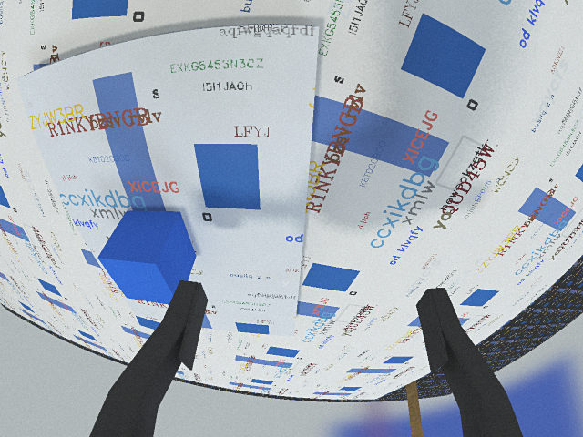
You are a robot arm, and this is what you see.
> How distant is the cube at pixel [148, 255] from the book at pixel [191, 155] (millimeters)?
I get 49 mm.
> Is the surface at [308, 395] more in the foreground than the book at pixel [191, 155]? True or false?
False.
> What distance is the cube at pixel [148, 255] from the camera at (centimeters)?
Depth: 11.4 cm.
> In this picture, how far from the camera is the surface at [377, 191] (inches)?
Maybe 5.8 in.
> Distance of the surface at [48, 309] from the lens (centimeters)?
32.4 cm from the camera.
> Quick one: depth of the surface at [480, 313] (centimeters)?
24.4 cm.
